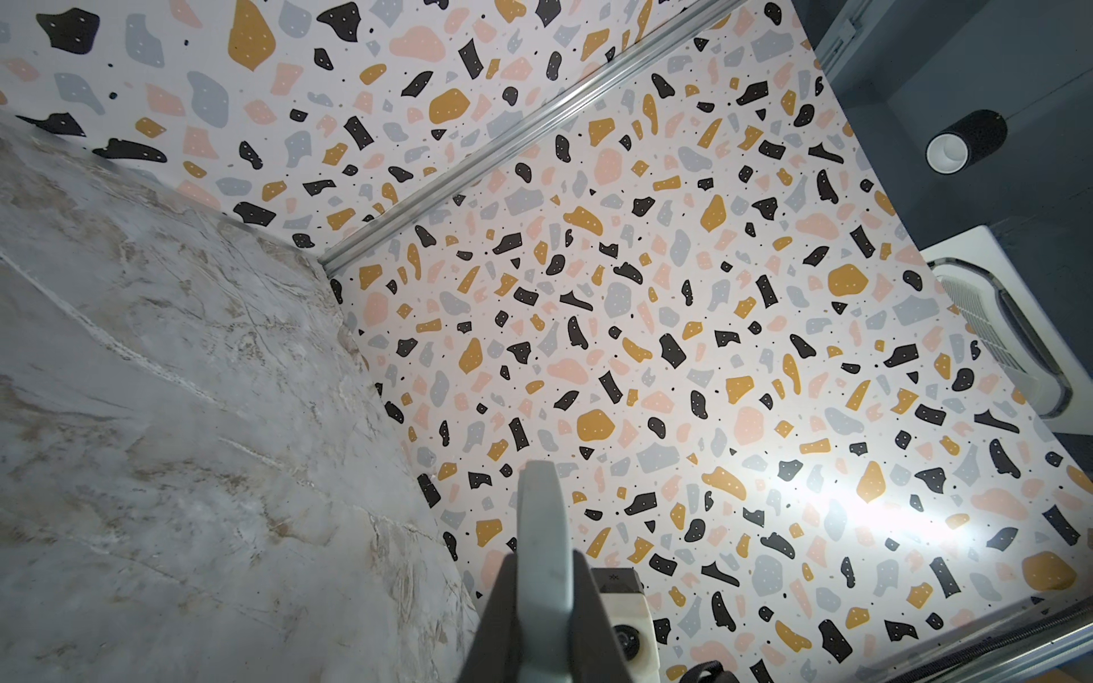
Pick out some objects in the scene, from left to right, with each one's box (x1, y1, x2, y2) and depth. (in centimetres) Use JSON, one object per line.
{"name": "white device", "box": [600, 593, 660, 683], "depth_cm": 19.8}
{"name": "black cylindrical ceiling light", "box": [925, 109, 1008, 175], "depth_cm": 142.6}

